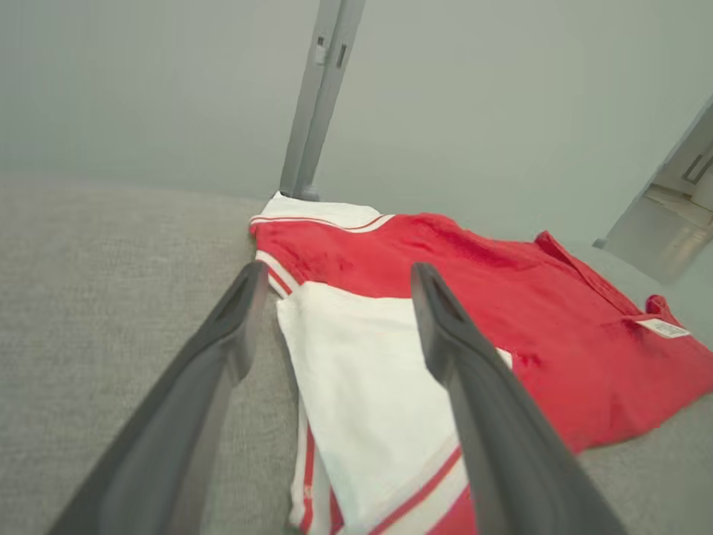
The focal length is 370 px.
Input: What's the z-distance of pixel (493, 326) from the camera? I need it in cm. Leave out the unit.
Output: 27.5
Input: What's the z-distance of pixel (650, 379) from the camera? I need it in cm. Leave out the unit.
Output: 29.9
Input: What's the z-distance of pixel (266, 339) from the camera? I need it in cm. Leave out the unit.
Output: 20.3
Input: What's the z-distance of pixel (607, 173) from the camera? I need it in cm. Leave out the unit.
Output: 98.5
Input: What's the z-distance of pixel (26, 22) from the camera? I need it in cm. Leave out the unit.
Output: 40.9
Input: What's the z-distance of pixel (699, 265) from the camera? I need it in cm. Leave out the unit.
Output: 272.7
